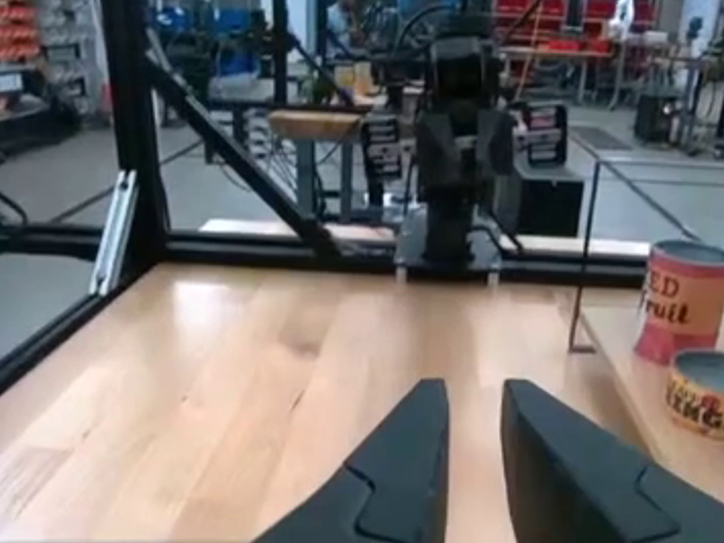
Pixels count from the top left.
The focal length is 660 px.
Looking from the camera, how much further away is pixel (92, 174) than pixel (598, 288), in millimeters?
Answer: 3350
Quick one: pixel (486, 225) or pixel (162, 474), which is farther out from the camera?
Answer: pixel (486, 225)
So how far away from us is pixel (447, 250) in this picture, in millimeters?
Answer: 770
How far is pixel (143, 45) from me, looking through this camera, in millimeters?
Answer: 746
What depth would a depth sensor at the camera report for pixel (129, 119), in millimeters?
Answer: 765
Please compute the straight-line distance between pixel (129, 119) and pixel (447, 250). (in millimeters)
Answer: 385
